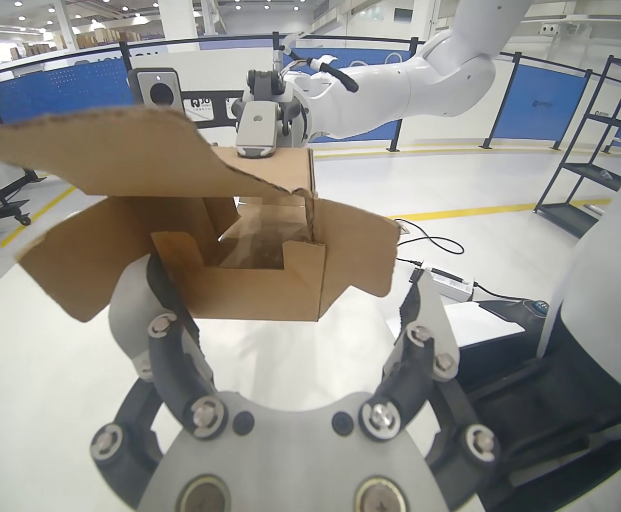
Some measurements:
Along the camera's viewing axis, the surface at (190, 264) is 0.11 meters out.
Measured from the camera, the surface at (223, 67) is 2.18 meters away.
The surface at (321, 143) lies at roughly 2.98 meters from the camera.
